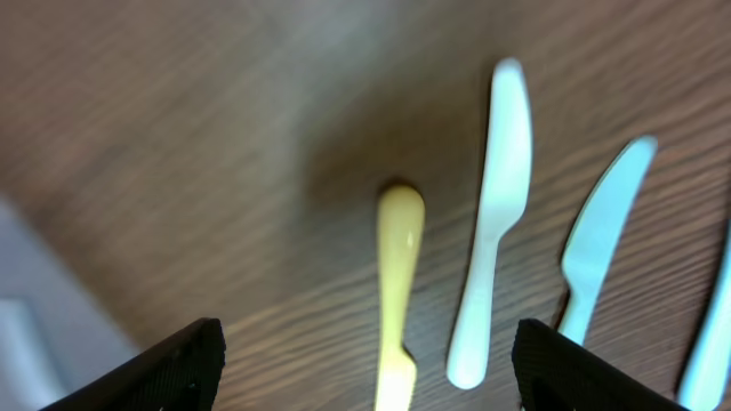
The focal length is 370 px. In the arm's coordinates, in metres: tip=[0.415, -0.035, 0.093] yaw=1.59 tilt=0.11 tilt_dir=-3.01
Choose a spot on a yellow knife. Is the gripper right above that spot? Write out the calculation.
Yellow knife: at (402, 203)
Spot straight below the gripper: (365, 214)
Gap right in the image ~ 0.018 m
Gap up in the image ~ 0.007 m
Image right, in the arm's axes = (cos(yaw), sin(yaw)) = (cos(1.59), sin(1.59)) = (-0.019, 1.000)
Image up, in the arm's axes = (-sin(yaw), cos(yaw)) = (-1.000, -0.019)
Move = gap right * image right + gap up * image up = 0.018 * (-0.019, 1.000) + 0.007 * (-1.000, -0.019) = (-0.007, 0.018) m
Target = tip + move = (0.415, -0.035) + (-0.007, 0.018) = (0.408, -0.017) m
Length of the move = sqrt((-0.007)**2 + 0.018**2) = 0.019 m
Lined up (within 0.02 m)? 0.019 < 0.02, so yes
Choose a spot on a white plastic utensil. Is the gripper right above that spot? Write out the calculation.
White plastic utensil: at (506, 177)
Spot straight below the gripper: (365, 214)
Gap right in the image ~ 0.066 m
Gap up in the image ~ 0.020 m
Image right, in the arm's axes = (cos(yaw), sin(yaw)) = (cos(1.59), sin(1.59)) = (-0.019, 1.000)
Image up, in the arm's axes = (-sin(yaw), cos(yaw)) = (-1.000, -0.019)
Move = gap right * image right + gap up * image up = 0.066 * (-0.019, 1.000) + 0.020 * (-1.000, -0.019) = (-0.021, 0.066) m
Target = tip + move = (0.415, -0.035) + (-0.021, 0.066) = (0.394, 0.031) m
Length of the move = sqrt((-0.021)**2 + 0.066**2) = 0.069 m
Lined up (within 0.02 m)? 0.069 >= 0.02, so no
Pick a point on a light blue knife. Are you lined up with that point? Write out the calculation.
Light blue knife: at (592, 243)
Spot straight below the gripper: (365, 214)
Gap right in the image ~ 0.114 m
Gap up in the image ~ -0.013 m
Image right, in the arm's axes = (cos(yaw), sin(yaw)) = (cos(1.59), sin(1.59)) = (-0.019, 1.000)
Image up, in the arm's axes = (-sin(yaw), cos(yaw)) = (-1.000, -0.019)
Move = gap right * image right + gap up * image up = 0.114 * (-0.019, 1.000) + (-0.013) * (-1.000, -0.019) = (0.011, 0.114) m
Target = tip + move = (0.415, -0.035) + (0.011, 0.114) = (0.426, 0.079) m
Length of the move = sqrt(0.011**2 + 0.114**2) = 0.115 m
Lined up (within 0.02 m)? 0.115 >= 0.02, so no
